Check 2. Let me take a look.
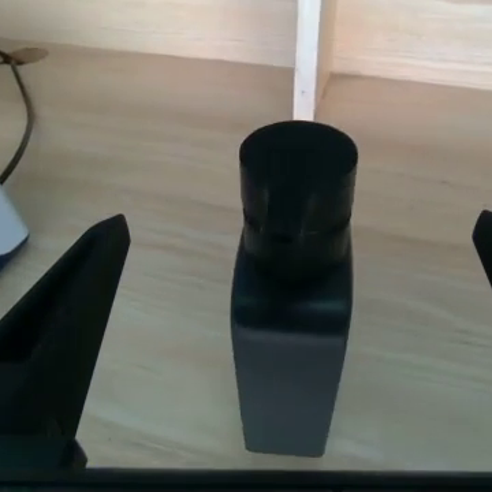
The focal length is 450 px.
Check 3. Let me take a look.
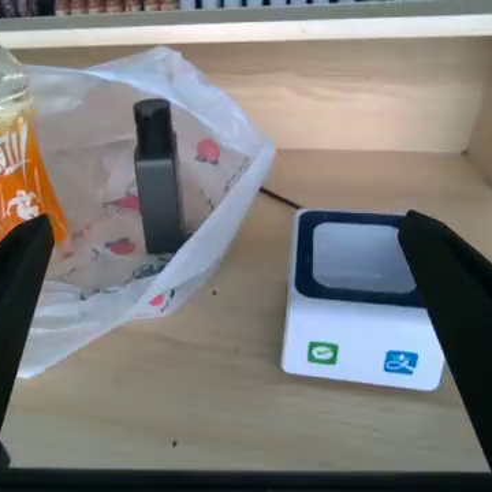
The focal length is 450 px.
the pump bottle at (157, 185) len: 5.6 inches
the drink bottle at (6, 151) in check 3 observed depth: 14.3 inches
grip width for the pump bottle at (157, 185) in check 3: 1.5 inches
